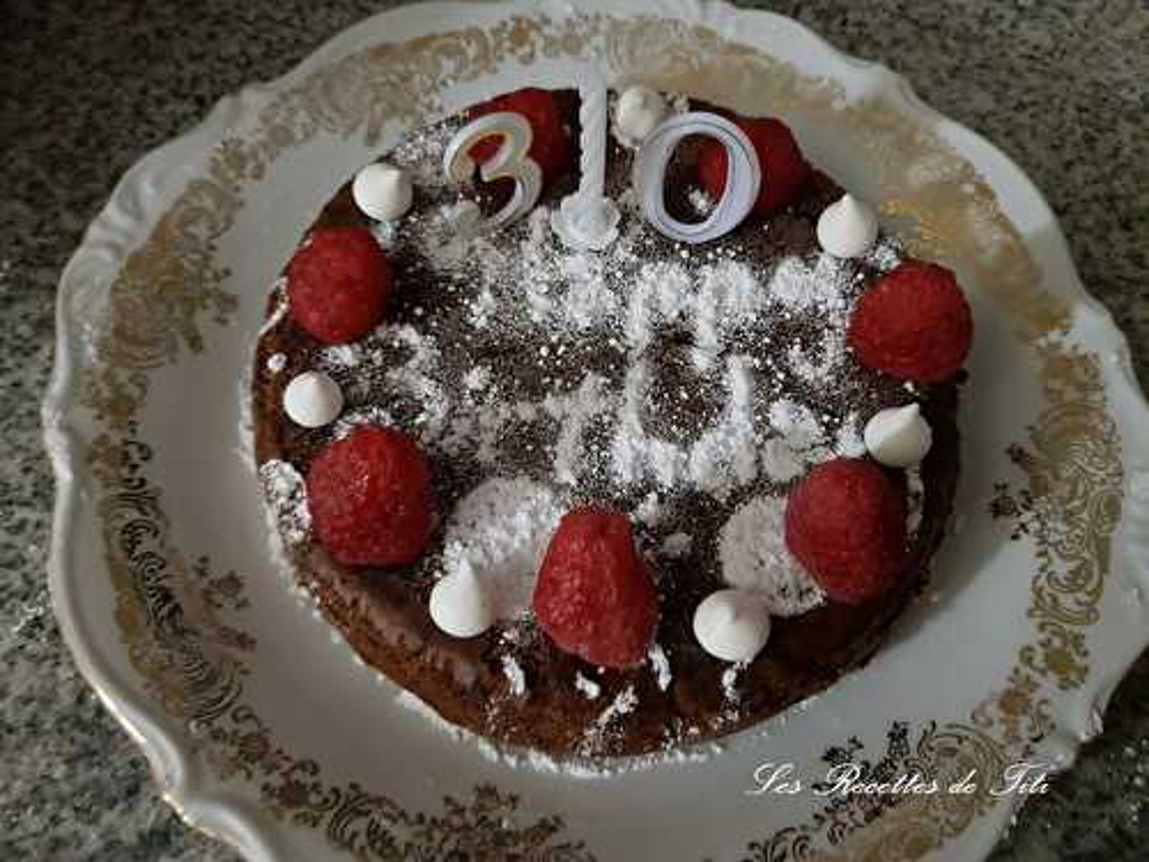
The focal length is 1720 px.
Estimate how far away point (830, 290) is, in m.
0.416
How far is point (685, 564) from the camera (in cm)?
38.2
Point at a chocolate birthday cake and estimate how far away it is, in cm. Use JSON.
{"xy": [605, 417], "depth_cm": 39.9}
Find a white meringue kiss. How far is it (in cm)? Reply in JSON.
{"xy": [731, 626], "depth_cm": 36.4}
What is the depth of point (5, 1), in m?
0.496
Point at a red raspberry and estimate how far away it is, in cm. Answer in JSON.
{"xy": [596, 589], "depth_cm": 35.5}
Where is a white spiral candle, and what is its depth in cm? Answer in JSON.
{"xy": [589, 201], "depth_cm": 41.0}
